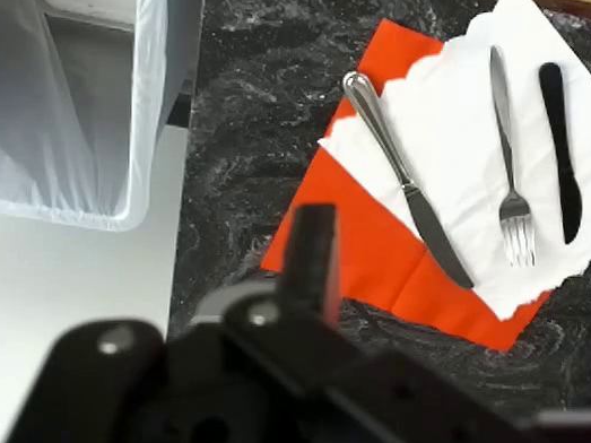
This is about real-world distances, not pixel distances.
<question>distance between the spot at pixel <12, 150> and the spot at pixel <86, 418>?</question>
<answer>Around 35.2 inches</answer>
<question>camera distance: the spot at pixel <86, 418> less than the spot at pixel <432, 66>? Answer yes or no.</question>
<answer>Yes</answer>
<question>What depth would a depth sensor at the camera report for the spot at pixel <12, 150>?</question>
<answer>Around 37.1 inches</answer>
<question>Work out how far the spot at pixel <443, 344> is from the camera's viewpoint.</question>
<answer>Around 30.2 inches</answer>
<question>Which is at less depth: the spot at pixel <81, 142> or the spot at pixel <211, 283>?</question>
<answer>The spot at pixel <211, 283></answer>
<question>What's the z-distance of the spot at pixel <411, 40> from the camera?</question>
<answer>Around 23.4 inches</answer>
<question>Determine the distance from the spot at pixel <443, 344> to the spot at pixel <81, 142>.</question>
<answer>Around 18.9 inches</answer>
